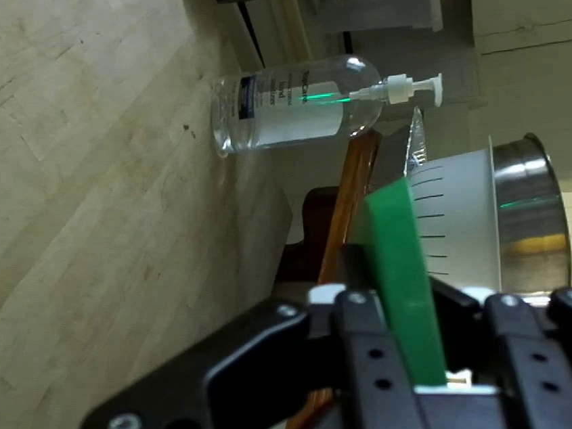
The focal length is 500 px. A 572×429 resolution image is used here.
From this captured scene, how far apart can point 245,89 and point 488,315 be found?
491mm

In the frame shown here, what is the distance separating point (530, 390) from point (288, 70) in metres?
0.520

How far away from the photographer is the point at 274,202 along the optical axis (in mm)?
769

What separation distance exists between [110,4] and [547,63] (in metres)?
1.057

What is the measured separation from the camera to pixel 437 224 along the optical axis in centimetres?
67.8

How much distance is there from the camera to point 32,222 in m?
0.334

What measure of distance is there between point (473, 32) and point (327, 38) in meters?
0.366

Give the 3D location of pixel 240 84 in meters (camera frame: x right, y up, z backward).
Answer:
(-0.053, 0.152, -0.581)

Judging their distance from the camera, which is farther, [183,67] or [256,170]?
[256,170]

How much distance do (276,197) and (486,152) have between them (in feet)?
1.016

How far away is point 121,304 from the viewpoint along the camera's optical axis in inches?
16.29

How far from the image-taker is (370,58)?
128.3 centimetres

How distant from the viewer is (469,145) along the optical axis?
0.985 meters

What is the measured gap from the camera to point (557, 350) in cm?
9.8

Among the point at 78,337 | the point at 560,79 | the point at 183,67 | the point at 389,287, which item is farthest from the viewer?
the point at 560,79

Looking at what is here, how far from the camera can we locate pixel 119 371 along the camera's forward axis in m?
0.406

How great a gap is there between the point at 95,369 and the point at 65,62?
0.773 feet

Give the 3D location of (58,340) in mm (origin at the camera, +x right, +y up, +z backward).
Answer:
(-162, -89, -349)

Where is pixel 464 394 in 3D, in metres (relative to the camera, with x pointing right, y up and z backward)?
(0.034, -0.034, -0.094)

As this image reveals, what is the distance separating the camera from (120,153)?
427 mm

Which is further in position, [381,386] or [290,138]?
[290,138]

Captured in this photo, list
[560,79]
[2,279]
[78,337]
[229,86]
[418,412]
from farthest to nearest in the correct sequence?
[560,79] → [229,86] → [78,337] → [2,279] → [418,412]

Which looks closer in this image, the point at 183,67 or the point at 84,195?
the point at 84,195
